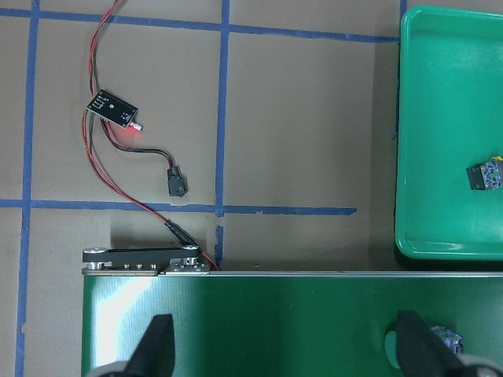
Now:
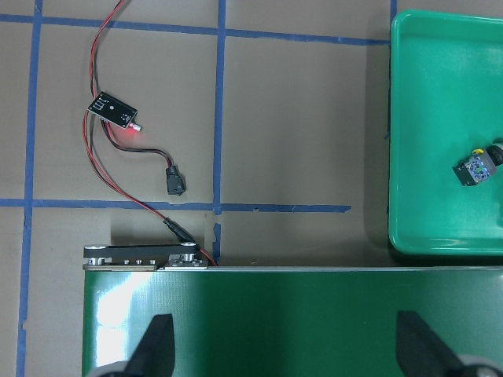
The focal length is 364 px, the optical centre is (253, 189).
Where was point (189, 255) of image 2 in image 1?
[191, 259]
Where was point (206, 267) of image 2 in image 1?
[207, 272]
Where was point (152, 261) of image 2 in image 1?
[153, 266]
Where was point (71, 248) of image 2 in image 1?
[71, 250]
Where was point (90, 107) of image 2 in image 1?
[89, 106]
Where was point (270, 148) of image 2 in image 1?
[275, 149]
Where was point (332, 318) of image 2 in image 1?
[337, 325]
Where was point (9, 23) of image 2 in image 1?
[5, 17]
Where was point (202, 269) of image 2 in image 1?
[203, 273]
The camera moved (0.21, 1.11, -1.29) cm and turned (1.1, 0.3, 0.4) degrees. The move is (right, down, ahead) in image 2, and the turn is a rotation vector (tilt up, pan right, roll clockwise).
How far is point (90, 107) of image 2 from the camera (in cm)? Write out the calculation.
In image 1: (89, 106)
Lens distortion: small
Corrected for the turn = (89, 106) rotated by (-1.1, -0.3, -0.4) degrees = (87, 114)
Disparity in y = 114 - 107 = 7 px, too small to triangulate
Depth by eye ≈ 45.6 cm
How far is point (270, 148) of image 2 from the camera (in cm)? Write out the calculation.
In image 1: (275, 149)
Lens distortion: small
Corrected for the turn = (275, 149) rotated by (-1.1, -0.3, -0.4) degrees = (273, 156)
Disparity in y = 156 - 148 = 8 px, too small to triangulate
Depth by eye ≈ 50.0 cm
